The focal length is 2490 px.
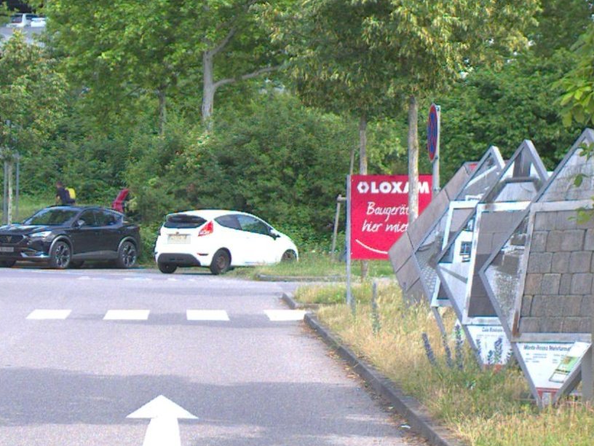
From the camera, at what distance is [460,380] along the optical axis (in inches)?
688

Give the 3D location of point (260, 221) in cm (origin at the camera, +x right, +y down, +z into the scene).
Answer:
(-81, -3, 5645)

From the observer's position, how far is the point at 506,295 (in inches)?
650

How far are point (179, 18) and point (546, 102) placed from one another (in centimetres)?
1646

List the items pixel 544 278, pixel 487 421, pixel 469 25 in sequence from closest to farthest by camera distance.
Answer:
pixel 487 421 < pixel 544 278 < pixel 469 25

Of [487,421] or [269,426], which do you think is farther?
[269,426]

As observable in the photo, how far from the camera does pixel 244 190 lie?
66.0 metres

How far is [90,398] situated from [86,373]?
2408 mm

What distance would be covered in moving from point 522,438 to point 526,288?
263 centimetres

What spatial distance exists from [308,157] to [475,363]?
4801 centimetres

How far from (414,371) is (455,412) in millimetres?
3286

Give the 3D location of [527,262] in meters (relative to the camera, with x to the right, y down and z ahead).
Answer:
(1.51, 0.26, 16.41)

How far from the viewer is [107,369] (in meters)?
21.4

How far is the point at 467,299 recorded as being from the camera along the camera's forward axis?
21166 mm

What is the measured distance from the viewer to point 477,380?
17.2 metres

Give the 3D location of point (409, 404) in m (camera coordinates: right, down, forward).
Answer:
(0.80, 1.29, 17.84)

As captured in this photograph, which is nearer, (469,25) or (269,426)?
(269,426)

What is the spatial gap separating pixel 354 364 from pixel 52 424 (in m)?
6.42

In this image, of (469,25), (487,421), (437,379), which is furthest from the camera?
(469,25)

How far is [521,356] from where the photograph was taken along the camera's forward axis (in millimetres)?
17850

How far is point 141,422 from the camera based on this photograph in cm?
1651

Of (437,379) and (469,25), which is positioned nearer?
(437,379)

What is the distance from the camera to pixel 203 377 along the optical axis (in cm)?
2043
